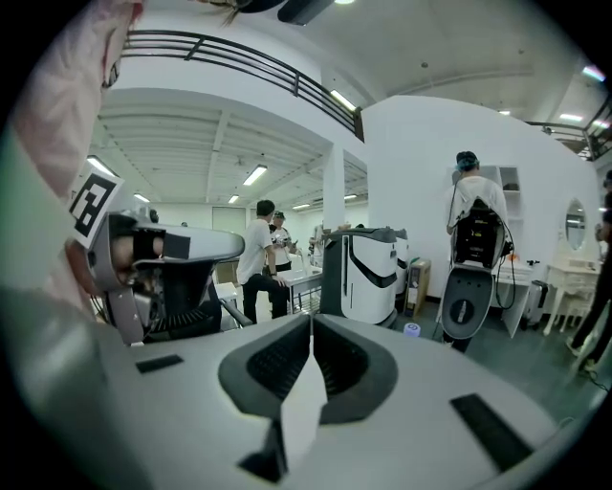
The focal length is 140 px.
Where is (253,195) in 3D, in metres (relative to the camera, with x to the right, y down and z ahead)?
(-2.235, -1.808, 5.123)

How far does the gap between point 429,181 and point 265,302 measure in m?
3.312

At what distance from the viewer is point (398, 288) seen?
5.167 feet

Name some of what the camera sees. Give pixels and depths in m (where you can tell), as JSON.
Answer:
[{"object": "white-and-black machine", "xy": [368, 273], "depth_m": 1.100}, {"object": "black backpack", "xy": [475, 225]}]

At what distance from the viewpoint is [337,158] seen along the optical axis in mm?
1860

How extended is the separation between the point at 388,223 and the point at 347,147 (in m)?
1.389

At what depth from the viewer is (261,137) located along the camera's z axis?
1.919 meters

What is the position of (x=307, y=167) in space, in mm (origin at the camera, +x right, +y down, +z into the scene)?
(-107, -1629, 2910)

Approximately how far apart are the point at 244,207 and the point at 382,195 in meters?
5.288

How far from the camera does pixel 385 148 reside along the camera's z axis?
81.21 inches

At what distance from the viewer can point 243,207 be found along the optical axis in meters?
5.564

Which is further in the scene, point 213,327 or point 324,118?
point 324,118

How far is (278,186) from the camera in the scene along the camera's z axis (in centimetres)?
387.1

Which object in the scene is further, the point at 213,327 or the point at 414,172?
the point at 414,172

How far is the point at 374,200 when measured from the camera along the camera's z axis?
2.343 metres

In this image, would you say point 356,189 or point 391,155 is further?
point 356,189

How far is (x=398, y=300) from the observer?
1.547 metres

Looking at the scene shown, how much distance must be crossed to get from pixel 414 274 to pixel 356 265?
0.790 m
